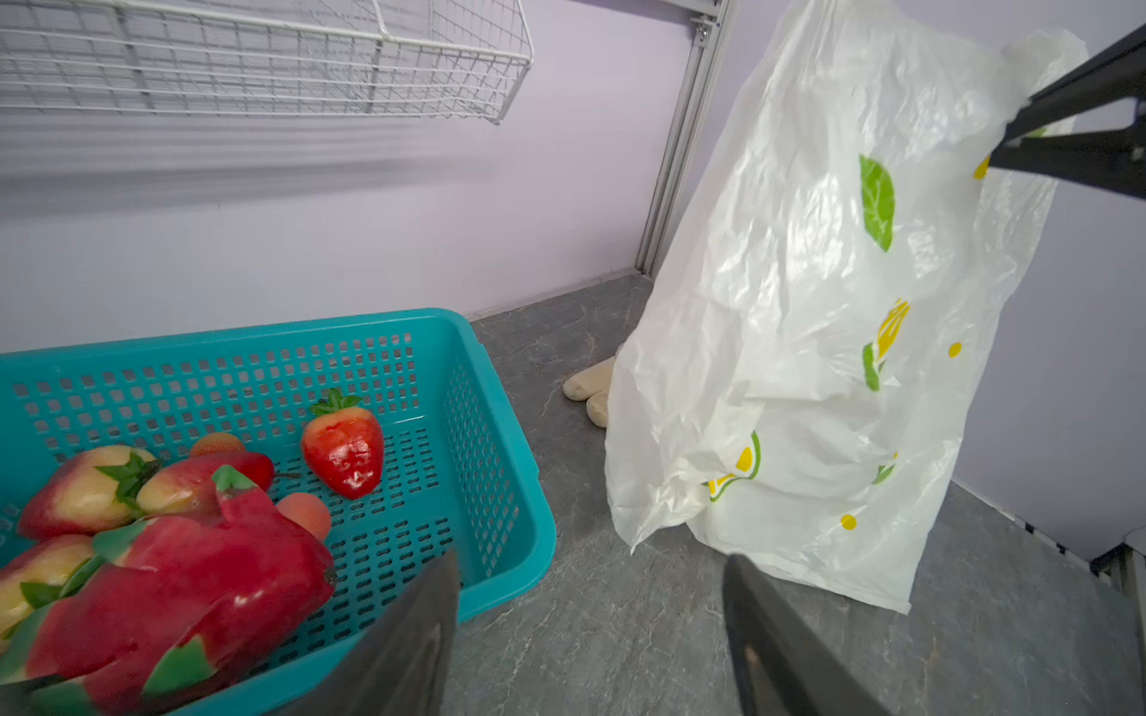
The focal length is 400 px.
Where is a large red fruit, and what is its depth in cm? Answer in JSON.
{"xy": [344, 443], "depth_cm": 33.3}
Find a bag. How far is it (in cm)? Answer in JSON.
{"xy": [801, 361], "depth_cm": 22.7}
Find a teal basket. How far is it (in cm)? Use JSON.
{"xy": [149, 394], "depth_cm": 30.0}
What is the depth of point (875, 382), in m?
0.249
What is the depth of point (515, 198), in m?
0.552
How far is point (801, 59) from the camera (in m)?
0.197
